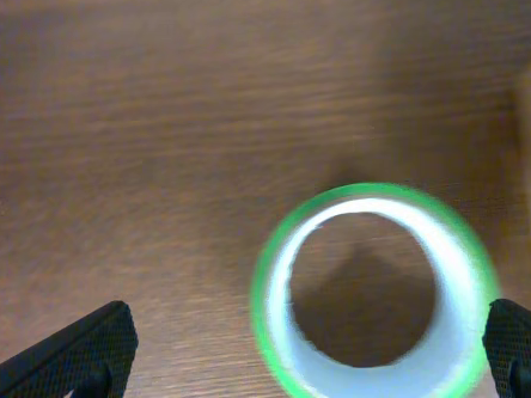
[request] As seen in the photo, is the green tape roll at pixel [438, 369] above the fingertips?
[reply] no
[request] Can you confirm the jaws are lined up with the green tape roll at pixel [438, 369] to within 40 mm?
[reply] no
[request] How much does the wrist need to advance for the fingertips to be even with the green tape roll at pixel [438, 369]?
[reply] about 0.032 m
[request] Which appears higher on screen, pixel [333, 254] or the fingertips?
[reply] pixel [333, 254]
